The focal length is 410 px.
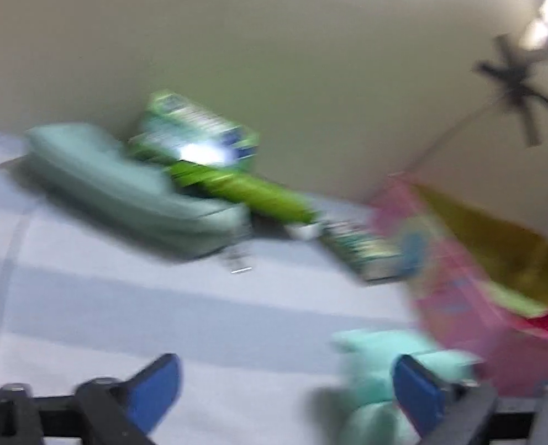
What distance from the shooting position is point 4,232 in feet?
0.842

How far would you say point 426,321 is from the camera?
0.325 m

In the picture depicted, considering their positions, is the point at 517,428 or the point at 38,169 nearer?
the point at 517,428

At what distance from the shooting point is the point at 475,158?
0.563 metres

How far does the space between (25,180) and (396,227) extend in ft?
1.235

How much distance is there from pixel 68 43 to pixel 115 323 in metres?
0.321

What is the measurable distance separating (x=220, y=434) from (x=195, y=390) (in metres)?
0.030

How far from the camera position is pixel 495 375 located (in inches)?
9.85

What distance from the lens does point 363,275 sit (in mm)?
363

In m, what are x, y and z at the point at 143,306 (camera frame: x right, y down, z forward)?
(-0.081, 0.051, 0.246)

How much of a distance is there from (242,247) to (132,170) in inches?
4.76

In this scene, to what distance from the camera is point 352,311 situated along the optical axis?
31.8 cm

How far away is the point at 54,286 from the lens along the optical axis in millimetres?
232

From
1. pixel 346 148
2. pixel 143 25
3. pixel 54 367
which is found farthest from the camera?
pixel 346 148

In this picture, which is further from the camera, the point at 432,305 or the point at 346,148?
the point at 346,148

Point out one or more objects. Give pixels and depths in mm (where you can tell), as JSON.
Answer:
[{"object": "grey-green pouch", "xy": [129, 186], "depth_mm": 311}, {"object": "open pink biscuit tin", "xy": [532, 329]}, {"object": "toy", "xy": [372, 385], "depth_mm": 192}]

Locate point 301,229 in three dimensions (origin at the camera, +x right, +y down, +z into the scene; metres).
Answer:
(0.028, 0.007, 0.424)

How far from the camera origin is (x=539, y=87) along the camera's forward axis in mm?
521
